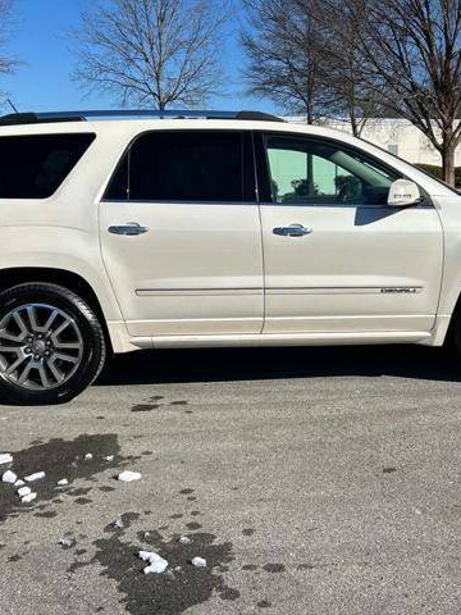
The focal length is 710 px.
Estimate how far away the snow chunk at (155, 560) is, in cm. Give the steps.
Edges: (138, 551), (166, 570)
True span ≈ 13.7 cm
Apparent span = √((166 - 138)² + (570 - 551)²) = 34 px
Depth = focal length × true span / apparent span = 710 × 13.7 / 34 = 286.1 cm
